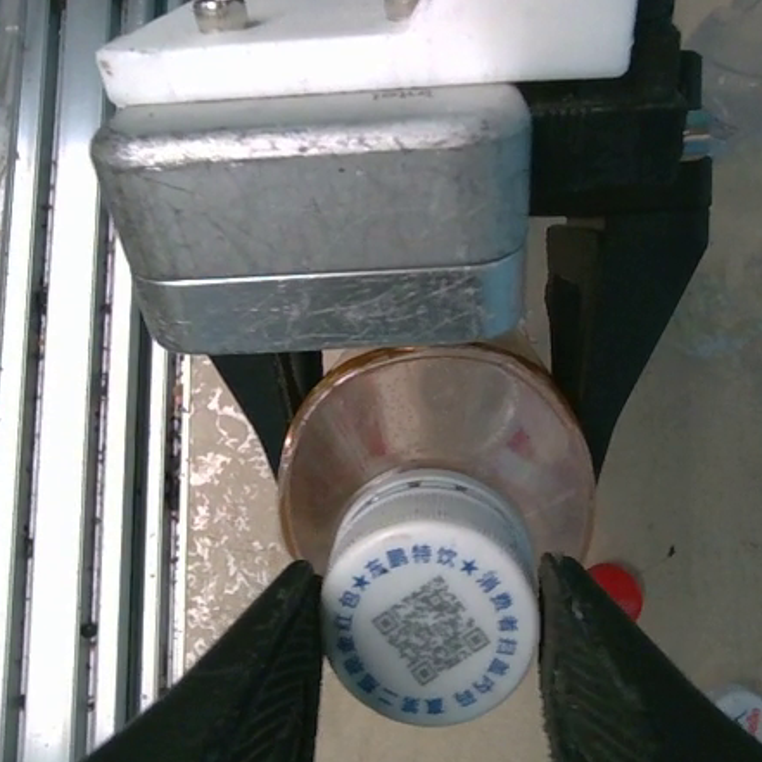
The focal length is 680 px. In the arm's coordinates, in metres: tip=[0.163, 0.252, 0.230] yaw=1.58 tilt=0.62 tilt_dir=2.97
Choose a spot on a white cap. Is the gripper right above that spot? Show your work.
White cap: at (429, 619)
Spot straight below the gripper: (430, 589)
Offset right in the image ≈ -0.001 m
Offset up in the image ≈ -0.002 m
Image right, in the arm's axes = (cos(yaw), sin(yaw)) = (cos(1.58), sin(1.58)) = (-0.009, 1.000)
Image up, in the arm's axes = (-sin(yaw), cos(yaw)) = (-1.000, -0.009)
Move = offset right × image right + offset up × image up = -0.001 × (-0.009, 1.000) + (-0.002) × (-1.000, -0.009) = (0.002, -0.001) m
Goal = tip + move = (0.163, 0.252) + (0.002, -0.001) = (0.165, 0.251) m
Distance to move = √(0.002² + (-0.001)²) = 0.002 m
Lined up (within 0.02 m)? 0.002 < 0.02, so yes
